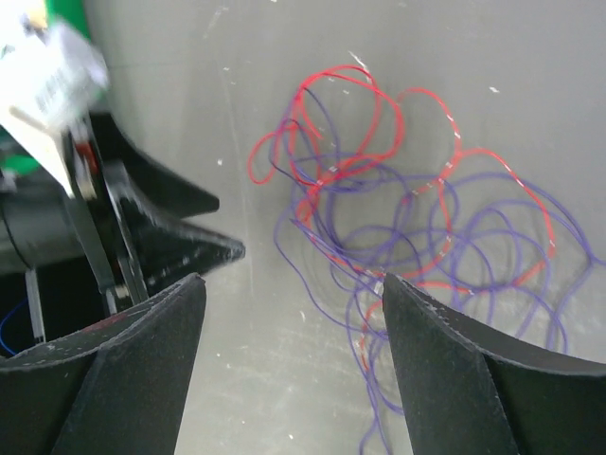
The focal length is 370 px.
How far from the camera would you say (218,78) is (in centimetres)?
42.1

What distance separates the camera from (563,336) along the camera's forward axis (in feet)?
0.919

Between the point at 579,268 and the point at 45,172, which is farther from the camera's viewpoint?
the point at 579,268

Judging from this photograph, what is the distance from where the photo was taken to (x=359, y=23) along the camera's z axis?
360 mm

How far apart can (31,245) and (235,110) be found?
0.258 meters

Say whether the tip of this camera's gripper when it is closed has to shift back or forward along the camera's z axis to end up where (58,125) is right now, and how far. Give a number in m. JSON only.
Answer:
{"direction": "forward", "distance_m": 0.032}

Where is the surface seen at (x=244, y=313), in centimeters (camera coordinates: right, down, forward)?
(-6.1, 8.7, 39.1)

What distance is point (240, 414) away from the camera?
1.267 feet

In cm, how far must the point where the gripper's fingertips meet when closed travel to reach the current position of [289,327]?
23.4

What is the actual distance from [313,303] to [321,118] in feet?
0.602

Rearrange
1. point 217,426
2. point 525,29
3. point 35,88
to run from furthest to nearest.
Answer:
point 217,426 → point 525,29 → point 35,88

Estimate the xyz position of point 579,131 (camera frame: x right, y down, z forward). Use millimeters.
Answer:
(214, -77, 285)

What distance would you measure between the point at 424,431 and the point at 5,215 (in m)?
0.229

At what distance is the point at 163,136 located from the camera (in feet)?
1.472

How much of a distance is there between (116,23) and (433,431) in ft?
1.933

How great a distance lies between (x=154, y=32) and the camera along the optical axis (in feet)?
1.522

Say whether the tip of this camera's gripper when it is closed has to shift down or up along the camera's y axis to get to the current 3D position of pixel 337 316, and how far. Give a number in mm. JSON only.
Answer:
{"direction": "down", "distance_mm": 61}

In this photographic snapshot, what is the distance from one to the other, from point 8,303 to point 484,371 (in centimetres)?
59.6

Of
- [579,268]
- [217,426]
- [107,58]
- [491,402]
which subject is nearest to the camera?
[491,402]

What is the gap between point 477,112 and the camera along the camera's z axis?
313 mm

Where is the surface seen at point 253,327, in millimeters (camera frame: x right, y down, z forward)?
(-52, 101, 386)

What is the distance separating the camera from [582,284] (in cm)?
27.8

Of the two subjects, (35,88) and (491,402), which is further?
(35,88)

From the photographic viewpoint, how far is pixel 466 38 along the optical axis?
321 millimetres

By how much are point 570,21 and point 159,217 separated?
1.129 ft

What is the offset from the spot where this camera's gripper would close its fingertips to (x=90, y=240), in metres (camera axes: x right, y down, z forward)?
(-0.119, -0.015, 0.064)
